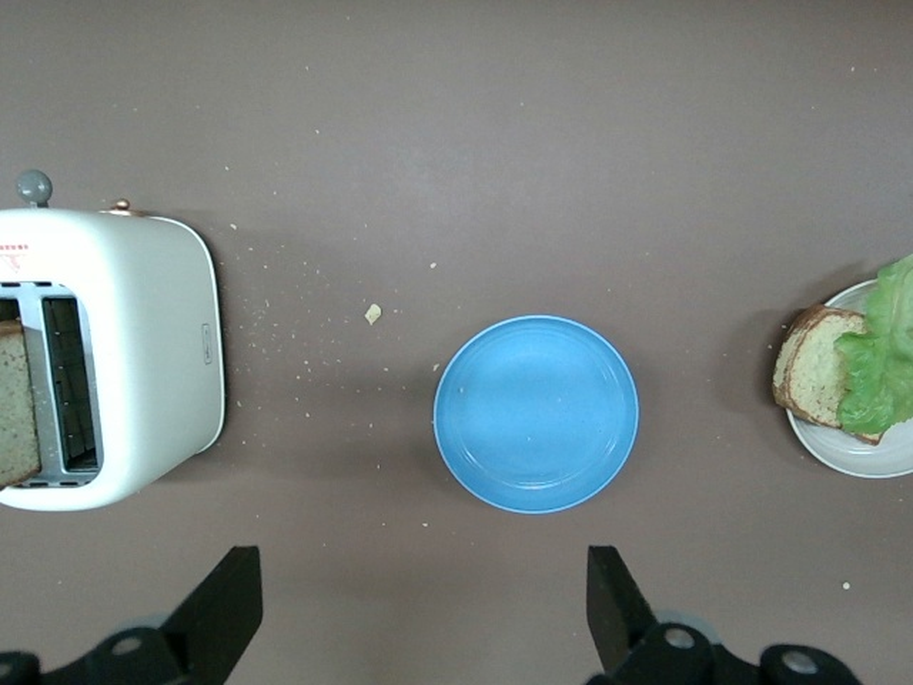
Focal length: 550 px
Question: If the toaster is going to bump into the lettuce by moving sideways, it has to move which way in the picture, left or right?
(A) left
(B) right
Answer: (B) right

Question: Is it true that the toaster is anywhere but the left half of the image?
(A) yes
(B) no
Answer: (B) no

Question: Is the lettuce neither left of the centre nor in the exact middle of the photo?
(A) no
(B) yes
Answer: (B) yes

